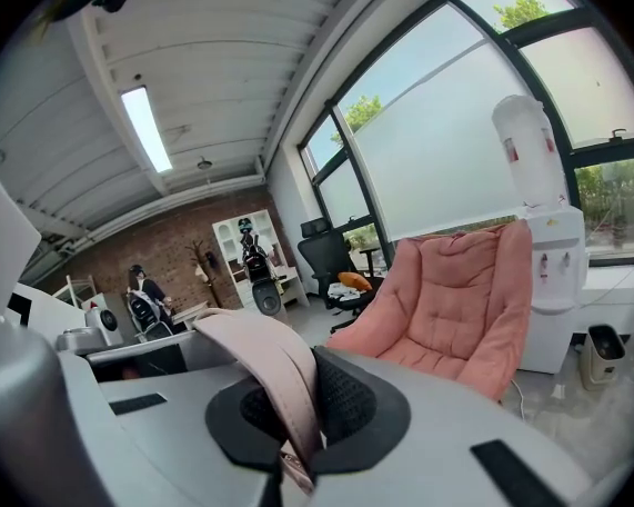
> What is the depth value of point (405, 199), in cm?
The camera is 157.8 cm from point (405, 199).
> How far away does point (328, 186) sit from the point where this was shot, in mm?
About 2429 mm.
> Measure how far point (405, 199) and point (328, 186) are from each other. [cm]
It comes to 120.5 cm.
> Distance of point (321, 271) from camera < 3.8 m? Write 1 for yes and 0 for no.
1
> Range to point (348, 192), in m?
Somewhere near 2.164 m.
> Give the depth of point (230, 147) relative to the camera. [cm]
I'd say 236.6 cm.
